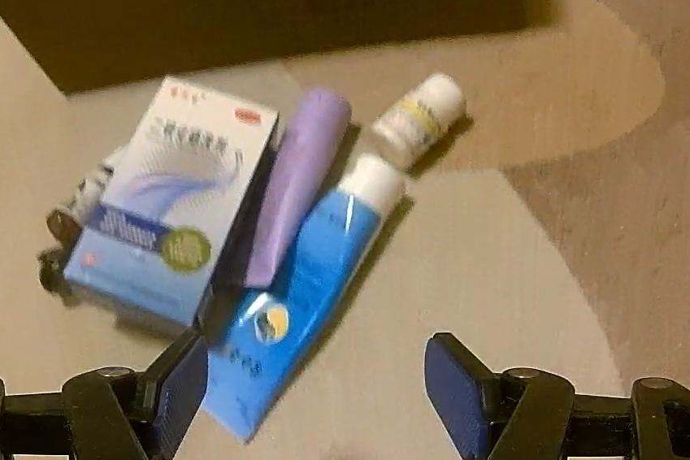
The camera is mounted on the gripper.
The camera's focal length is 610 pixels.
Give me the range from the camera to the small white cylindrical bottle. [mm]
291 millimeters
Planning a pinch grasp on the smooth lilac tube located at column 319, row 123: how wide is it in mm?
24 millimeters
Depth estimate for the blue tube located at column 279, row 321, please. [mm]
271 millimeters
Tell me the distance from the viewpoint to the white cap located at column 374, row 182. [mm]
278 millimeters
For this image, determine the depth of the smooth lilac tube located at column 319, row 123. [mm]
306 millimeters
